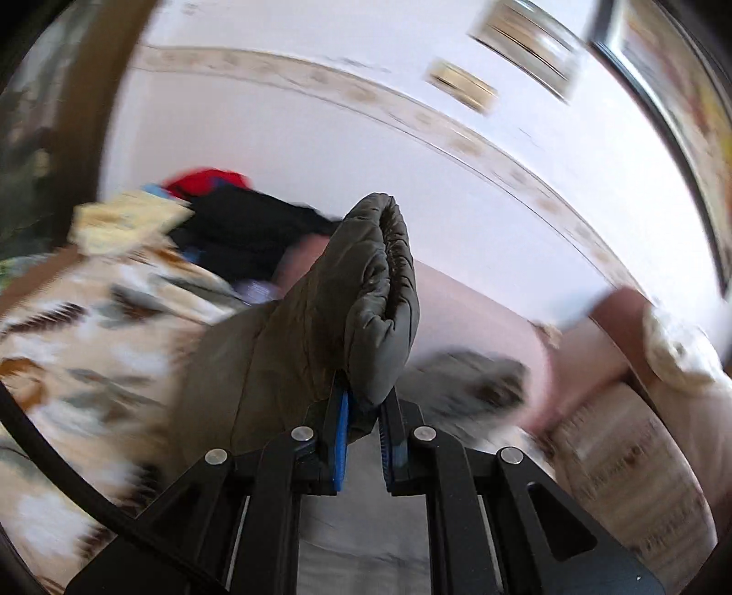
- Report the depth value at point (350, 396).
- I'd estimate 4.2 in.
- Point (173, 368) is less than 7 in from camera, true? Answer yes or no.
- no
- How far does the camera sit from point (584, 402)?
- Looks like 24.1 in.
